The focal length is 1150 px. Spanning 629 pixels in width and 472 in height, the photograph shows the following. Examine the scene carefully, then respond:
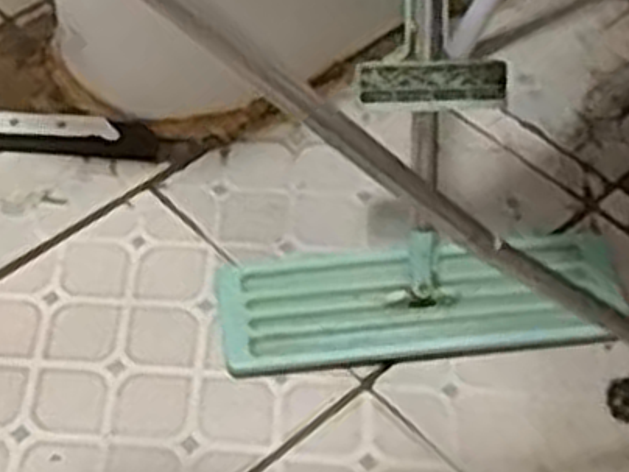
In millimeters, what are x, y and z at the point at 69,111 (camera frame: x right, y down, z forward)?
(-246, -124, 1127)

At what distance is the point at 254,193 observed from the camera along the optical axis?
42.33 inches

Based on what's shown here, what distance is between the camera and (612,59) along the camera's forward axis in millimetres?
1213

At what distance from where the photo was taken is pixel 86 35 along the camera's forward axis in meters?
1.096

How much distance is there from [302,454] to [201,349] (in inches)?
4.99

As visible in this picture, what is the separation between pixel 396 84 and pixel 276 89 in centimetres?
35.3

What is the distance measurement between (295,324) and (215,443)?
12.3cm

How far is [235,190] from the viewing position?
3.533 ft

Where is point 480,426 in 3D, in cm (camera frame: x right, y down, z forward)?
(13.0, 15.1, 92.8)

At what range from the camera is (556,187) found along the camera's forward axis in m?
1.097

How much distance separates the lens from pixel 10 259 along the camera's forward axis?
1019 millimetres

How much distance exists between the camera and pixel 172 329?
974 mm

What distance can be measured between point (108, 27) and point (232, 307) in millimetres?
306

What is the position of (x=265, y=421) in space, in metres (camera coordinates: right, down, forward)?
(-0.041, 0.149, 0.924)

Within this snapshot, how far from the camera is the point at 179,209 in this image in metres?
1.060

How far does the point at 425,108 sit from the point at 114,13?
326mm

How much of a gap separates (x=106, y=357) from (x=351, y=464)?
0.223 metres

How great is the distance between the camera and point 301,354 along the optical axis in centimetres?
94.8
